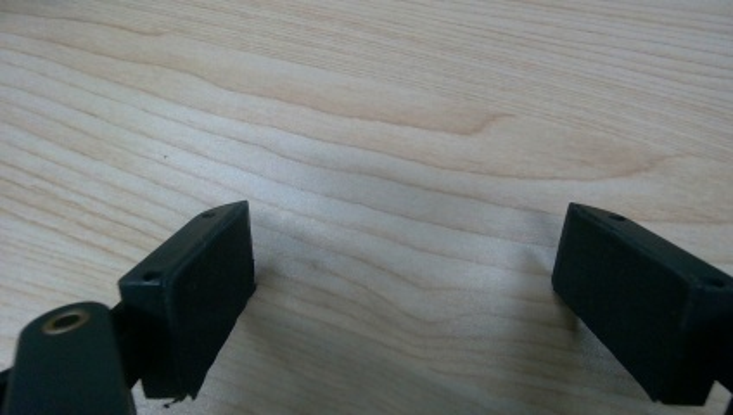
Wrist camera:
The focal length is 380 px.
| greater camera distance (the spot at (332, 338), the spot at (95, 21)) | the spot at (95, 21) |
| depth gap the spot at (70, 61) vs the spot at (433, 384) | 5.1 centimeters |
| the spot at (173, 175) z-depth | 11.6 centimeters |
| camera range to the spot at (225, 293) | 7.7 centimeters |
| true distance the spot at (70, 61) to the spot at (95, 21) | 2.3 centimeters |
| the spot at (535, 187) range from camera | 11.3 centimeters |
